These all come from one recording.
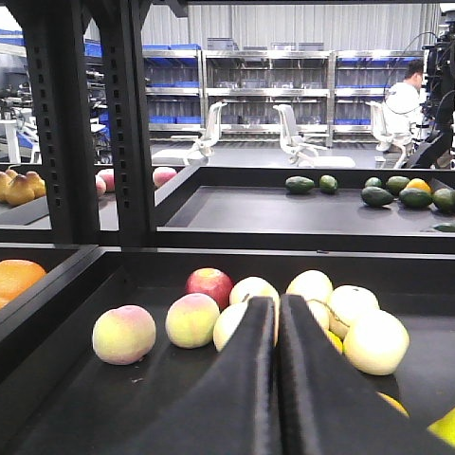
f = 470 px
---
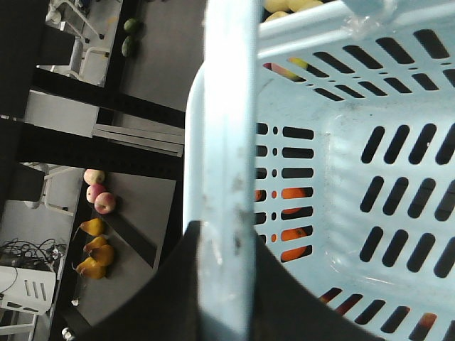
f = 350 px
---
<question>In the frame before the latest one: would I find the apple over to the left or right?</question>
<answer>Left</answer>
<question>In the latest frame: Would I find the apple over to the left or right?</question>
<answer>Left</answer>
